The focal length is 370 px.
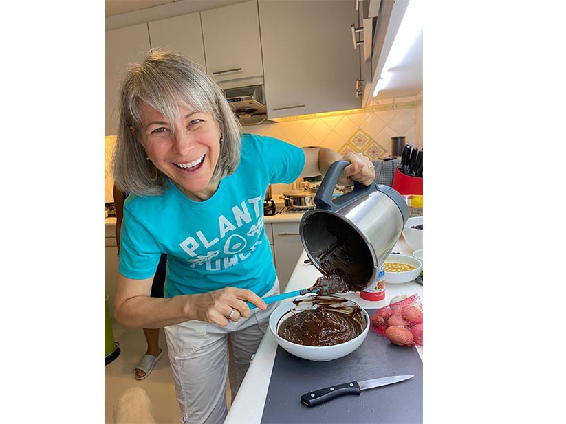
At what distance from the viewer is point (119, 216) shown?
1.97 metres

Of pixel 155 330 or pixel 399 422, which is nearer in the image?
pixel 399 422

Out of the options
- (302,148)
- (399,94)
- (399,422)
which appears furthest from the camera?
(399,94)

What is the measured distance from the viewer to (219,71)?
2578 millimetres

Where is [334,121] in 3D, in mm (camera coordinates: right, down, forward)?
(373, -659, 2685)

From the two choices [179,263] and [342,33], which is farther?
[342,33]

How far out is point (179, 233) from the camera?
986mm

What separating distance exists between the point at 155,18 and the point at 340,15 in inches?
52.6

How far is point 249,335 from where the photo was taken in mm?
1149

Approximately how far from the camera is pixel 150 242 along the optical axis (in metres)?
0.95

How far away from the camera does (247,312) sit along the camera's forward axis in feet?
2.54

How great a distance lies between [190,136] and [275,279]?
0.65 metres

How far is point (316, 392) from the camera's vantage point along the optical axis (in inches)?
26.1

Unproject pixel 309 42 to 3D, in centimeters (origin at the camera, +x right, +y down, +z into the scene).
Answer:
(18, -113, 246)

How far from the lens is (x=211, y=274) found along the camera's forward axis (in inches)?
43.8

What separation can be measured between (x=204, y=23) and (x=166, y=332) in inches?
87.9

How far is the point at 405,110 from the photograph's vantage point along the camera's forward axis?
2.56 m

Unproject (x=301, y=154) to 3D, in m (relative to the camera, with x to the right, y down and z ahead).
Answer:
(0.06, -0.20, 1.26)

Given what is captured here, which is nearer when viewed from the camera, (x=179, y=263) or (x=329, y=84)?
(x=179, y=263)

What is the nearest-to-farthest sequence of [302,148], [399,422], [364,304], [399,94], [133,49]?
[399,422] → [364,304] → [302,148] → [399,94] → [133,49]

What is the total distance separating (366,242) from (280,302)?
53 cm

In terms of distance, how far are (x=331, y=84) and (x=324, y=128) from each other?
1.11ft

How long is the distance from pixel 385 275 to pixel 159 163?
0.72m
